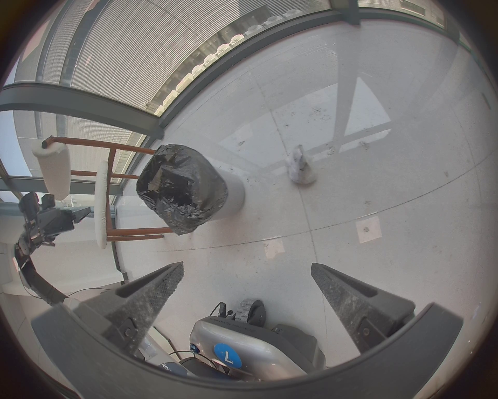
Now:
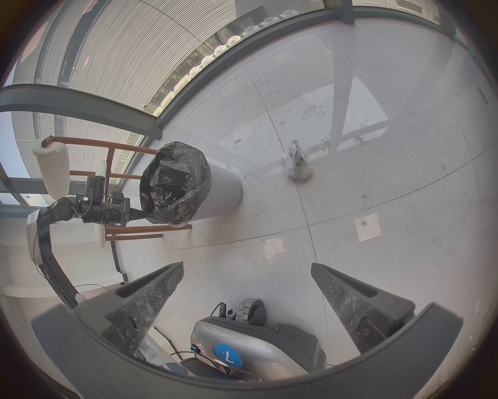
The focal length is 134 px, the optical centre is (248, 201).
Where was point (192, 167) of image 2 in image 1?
[194, 173]
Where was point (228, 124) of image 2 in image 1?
[231, 125]
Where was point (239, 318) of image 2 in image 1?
[239, 318]
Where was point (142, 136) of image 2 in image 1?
[144, 136]
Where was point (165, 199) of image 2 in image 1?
[167, 203]
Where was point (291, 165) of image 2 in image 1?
[296, 169]
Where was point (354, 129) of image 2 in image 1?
[356, 131]
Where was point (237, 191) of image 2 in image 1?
[240, 195]
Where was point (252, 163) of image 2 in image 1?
[255, 165]
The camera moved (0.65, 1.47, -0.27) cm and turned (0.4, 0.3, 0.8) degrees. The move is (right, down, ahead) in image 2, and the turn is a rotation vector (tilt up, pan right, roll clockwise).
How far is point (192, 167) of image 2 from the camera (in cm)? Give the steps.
Same point in image 1: (194, 173)
Lens distortion: small
Corrected for the turn = (194, 173) rotated by (-0.4, -0.3, -0.8) degrees = (193, 175)
Parallax in y = 175 − 167 = 8 px, too small to triangulate
Depth by eye ≈ 30.5 cm
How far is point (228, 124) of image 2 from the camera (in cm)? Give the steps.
Same point in image 1: (231, 125)
Lens distortion: too large to triangulate
Depth by eye ≈ 57.1 cm
